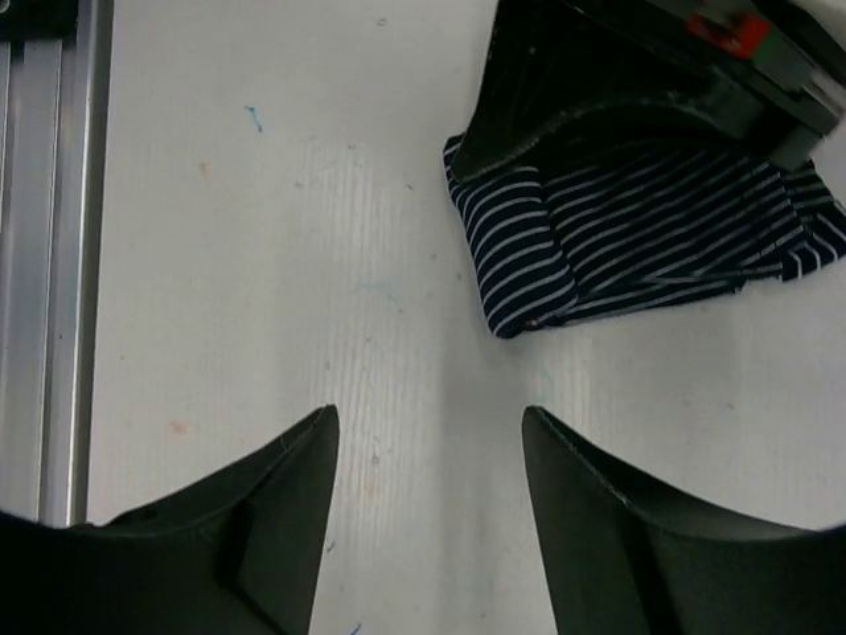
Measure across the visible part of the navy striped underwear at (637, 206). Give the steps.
Physical size ≈ 15.4 cm
Endpoints: (467, 240), (814, 172)
Size in pixels = √((814 - 467)² + (240 - 172)²) = 354 px
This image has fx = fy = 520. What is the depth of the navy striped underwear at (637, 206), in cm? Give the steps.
Distance = focal length × physical size / size in pixels = 520 × 15.4 / 354 = 22.6 cm
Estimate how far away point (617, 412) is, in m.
0.23
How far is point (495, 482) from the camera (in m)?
0.24
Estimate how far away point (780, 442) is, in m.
0.23
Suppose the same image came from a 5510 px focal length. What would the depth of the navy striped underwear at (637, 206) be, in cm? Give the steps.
Distance = focal length × physical size / size in pixels = 5510 × 15.4 / 354 = 239.7 cm
